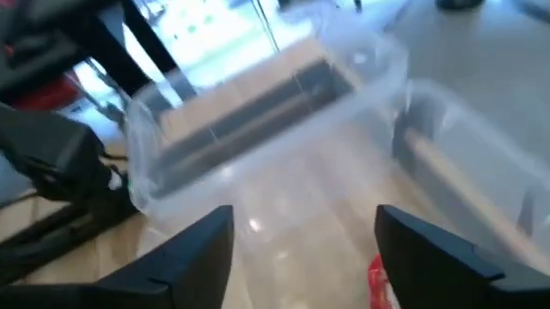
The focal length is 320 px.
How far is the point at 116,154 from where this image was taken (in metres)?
0.561

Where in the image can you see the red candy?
[385,293]

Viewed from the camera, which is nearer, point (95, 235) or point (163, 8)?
point (95, 235)

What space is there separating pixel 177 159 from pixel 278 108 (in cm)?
17.3

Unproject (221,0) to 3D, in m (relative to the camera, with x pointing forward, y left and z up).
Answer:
(2.748, 0.451, 1.298)

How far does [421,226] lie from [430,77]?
165.7 cm

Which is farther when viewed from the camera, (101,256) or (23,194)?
(23,194)

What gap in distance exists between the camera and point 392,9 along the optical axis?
1928mm

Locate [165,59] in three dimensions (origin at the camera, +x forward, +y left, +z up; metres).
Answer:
(1.447, 0.484, 0.420)

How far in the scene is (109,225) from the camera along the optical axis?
46.9cm

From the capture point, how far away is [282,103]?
0.485 metres

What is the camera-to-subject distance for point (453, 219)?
1.052 feet

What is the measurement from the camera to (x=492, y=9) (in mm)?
1668

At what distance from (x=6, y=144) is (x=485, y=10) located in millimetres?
2062

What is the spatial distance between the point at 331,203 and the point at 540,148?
1215 mm

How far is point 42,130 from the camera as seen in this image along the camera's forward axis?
1.225 ft

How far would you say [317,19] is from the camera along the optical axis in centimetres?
37.8

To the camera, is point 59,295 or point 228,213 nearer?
point 59,295
